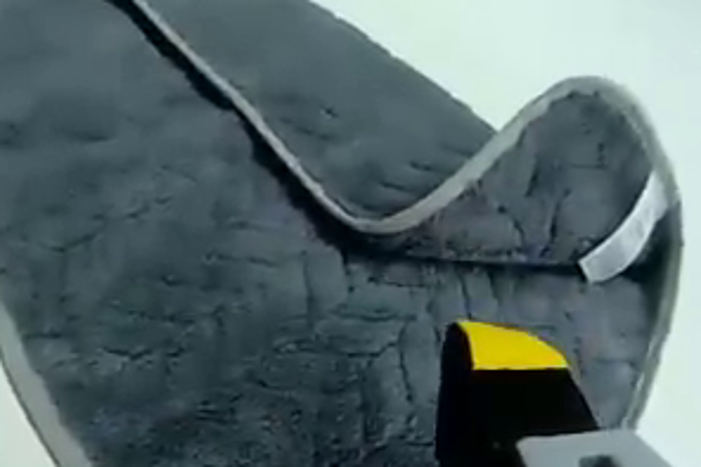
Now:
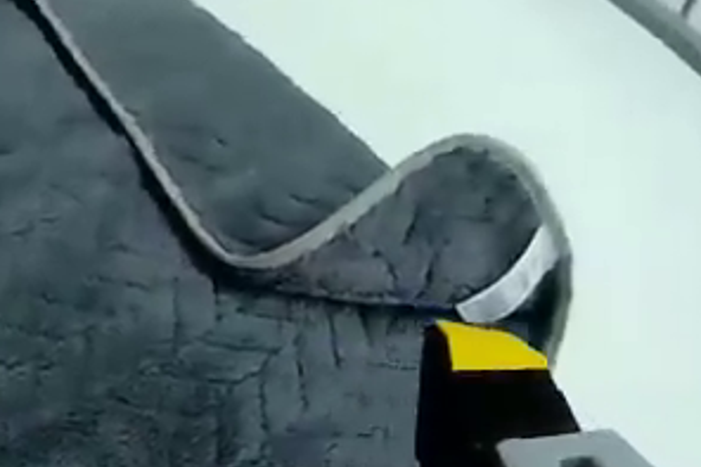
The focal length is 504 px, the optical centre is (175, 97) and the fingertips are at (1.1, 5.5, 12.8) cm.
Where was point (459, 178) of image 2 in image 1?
[574, 124]
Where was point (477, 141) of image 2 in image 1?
[588, 82]
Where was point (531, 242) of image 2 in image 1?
[644, 189]
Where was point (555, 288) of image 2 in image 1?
[665, 239]
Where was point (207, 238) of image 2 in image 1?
[332, 205]
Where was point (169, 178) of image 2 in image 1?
[285, 149]
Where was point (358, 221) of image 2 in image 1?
[484, 176]
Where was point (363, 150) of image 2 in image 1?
[468, 115]
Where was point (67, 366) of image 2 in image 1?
[197, 351]
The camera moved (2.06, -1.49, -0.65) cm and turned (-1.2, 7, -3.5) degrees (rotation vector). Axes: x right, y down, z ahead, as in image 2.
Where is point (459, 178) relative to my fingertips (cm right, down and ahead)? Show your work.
Same point in image 1: (574, 124)
Lens distortion: noticeable, but triangulation still works here
Without the rotation = (574, 124) rotated by (1.2, -7, 3.5) degrees = (480, 132)
Shift in y = 132 - 178 = -46 px
Pixels from centre = 132 - 97 = 35 px
Depth = (focal length × move down - pixels from centre × move ahead) / shift = (504 × (-1.49) - 35 × (-0.65)) / (-46) = (-750.96 - (-22.75)) / (-46) = -728.21 / (-46) = 15.8 cm
Right of the camera ≈ 10.1 cm
Down from the camera ≈ 2.9 cm
From the fingertips = (right, down, depth) - fingertips = (10.1, 2.9, 15.8) - (1.1, 5.5, 12.8) = (9.0, -2.6, 3.0) cm
If I closed now, would that point be between the fingertips? no
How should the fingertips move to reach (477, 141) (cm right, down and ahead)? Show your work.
Same point in image 1: (588, 82)
Lens distortion: noticeable, but triangulation still works here
Without the rotation = (588, 82) rotated by (1.2, -7, 3.5) degrees = (495, 94)
Shift in y = 94 - 141 = -47 px
Pixels from centre = 94 - 97 = -3 px
Depth = (focal length × move down - pixels from centre × move ahead) / shift = (504 × (-1.49) - (-3) × (-0.65)) / (-47) = (-750.96 - 1.95) / (-47) = -752.91 / (-47) = 16.0 cm
Right of the camera ≈ 11.0 cm
Down from the camera ≈ 1.6 cm
From the fingertips = (right, down, depth) - fingertips = (11.0, 1.6, 16.0) - (1.1, 5.5, 12.8) = (9.9, -3.9, 3.2) cm
If I closed now, would that point be between the fingertips? no
